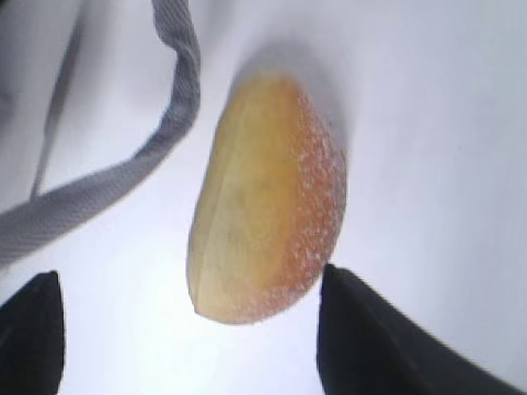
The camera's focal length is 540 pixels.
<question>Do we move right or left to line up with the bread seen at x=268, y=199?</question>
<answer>right</answer>
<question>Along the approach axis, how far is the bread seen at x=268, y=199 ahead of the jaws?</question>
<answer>~9.3 centimeters</answer>
